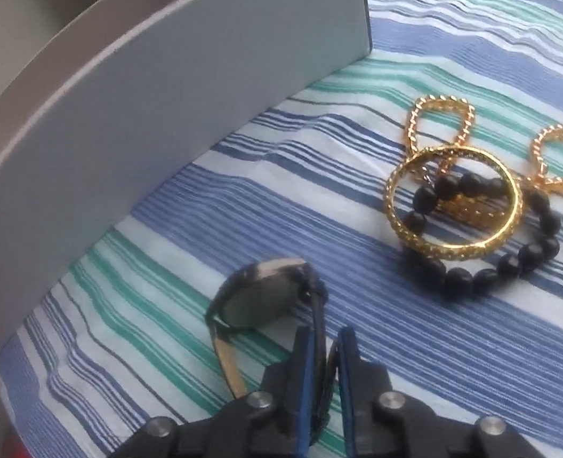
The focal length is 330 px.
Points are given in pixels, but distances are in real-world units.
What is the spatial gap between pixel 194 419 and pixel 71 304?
12.6 centimetres

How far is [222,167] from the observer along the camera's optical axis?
0.645 ft

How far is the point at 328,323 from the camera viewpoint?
0.134m

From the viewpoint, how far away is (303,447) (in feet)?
0.211

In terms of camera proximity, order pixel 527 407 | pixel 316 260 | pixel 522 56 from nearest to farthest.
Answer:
pixel 527 407 < pixel 316 260 < pixel 522 56

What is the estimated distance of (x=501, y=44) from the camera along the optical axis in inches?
7.28

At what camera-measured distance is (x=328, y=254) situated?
0.149 m

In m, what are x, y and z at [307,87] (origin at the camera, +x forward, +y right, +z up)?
(0.214, 0.016, 0.098)

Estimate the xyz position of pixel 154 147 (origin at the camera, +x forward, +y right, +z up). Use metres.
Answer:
(0.189, -0.080, 0.050)

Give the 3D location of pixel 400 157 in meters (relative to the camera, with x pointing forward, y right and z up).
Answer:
(0.161, 0.061, 0.038)

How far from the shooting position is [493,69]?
0.174 m

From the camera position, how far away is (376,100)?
0.604 ft

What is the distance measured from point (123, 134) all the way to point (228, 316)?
0.397 ft

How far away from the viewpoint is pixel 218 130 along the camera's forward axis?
0.675ft

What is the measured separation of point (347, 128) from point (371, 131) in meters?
0.014

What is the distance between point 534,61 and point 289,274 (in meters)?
0.238

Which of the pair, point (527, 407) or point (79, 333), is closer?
point (527, 407)

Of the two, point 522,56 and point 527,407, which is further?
point 522,56

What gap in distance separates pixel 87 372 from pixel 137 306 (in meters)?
0.058

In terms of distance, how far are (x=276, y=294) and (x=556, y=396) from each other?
127 millimetres

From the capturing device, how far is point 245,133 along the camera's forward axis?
0.207 m

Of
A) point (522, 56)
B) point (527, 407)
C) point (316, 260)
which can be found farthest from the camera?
point (522, 56)
